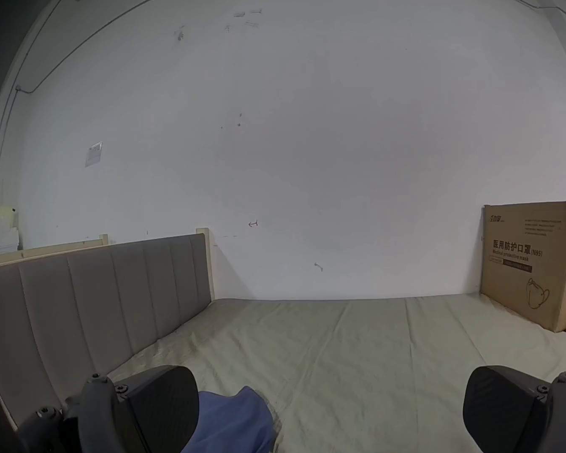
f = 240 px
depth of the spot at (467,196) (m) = 0.989
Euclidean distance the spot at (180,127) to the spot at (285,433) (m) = 1.530
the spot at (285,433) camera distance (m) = 0.335
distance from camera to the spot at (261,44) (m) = 1.215
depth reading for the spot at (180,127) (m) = 1.328
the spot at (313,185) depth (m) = 1.166
